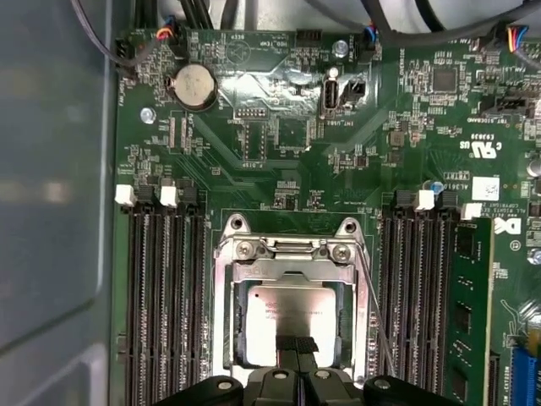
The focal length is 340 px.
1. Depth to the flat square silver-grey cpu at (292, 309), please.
About 0.159 m.
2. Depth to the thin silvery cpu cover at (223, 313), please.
About 0.165 m.
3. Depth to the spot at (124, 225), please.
About 0.166 m.
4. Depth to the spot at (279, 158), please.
About 0.166 m.
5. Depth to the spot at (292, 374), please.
About 0.105 m.
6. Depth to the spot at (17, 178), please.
About 0.108 m.
